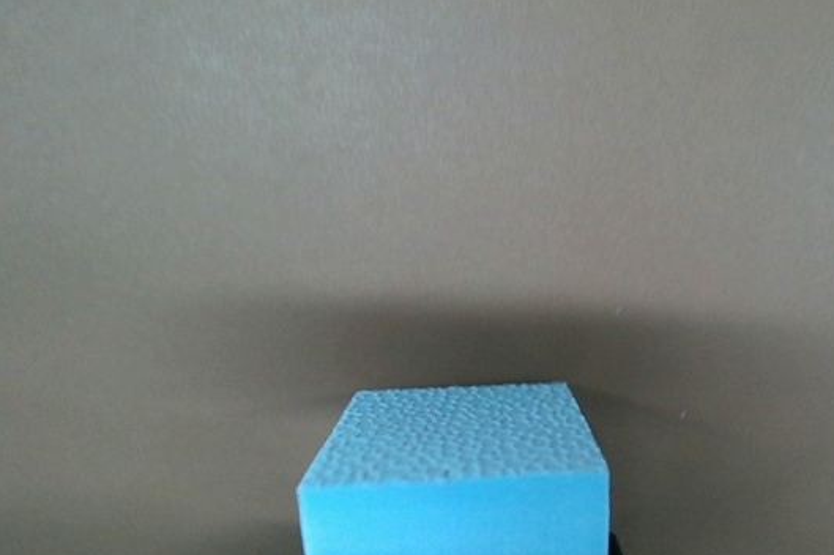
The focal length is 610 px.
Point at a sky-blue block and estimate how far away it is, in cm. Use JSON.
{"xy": [456, 502], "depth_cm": 11.8}
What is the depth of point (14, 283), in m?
0.146
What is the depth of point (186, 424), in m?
0.158
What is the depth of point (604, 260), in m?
0.163
